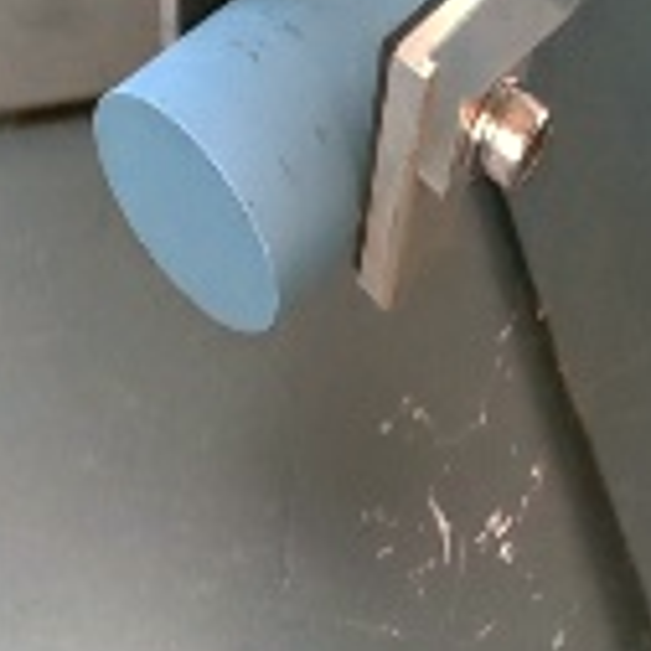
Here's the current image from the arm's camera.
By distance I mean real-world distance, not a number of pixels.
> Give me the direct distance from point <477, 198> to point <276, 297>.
6.1 in
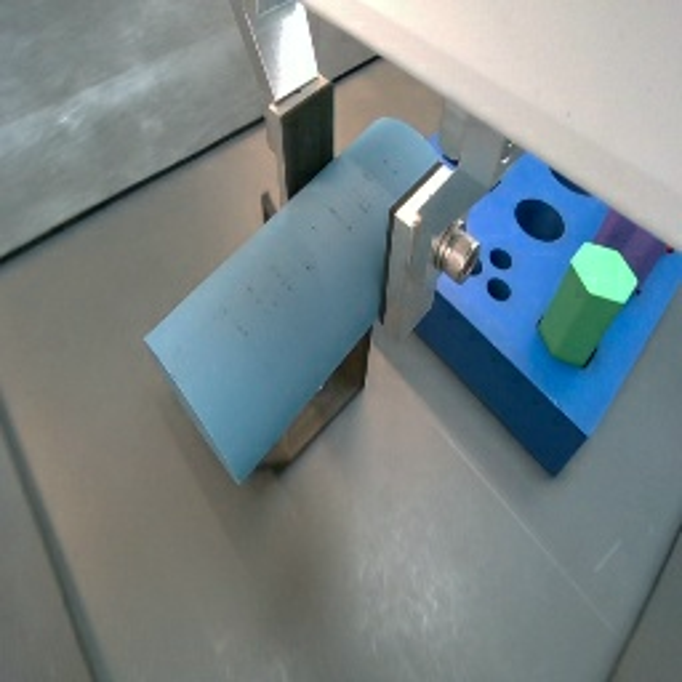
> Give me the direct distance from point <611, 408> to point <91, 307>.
17.5 in
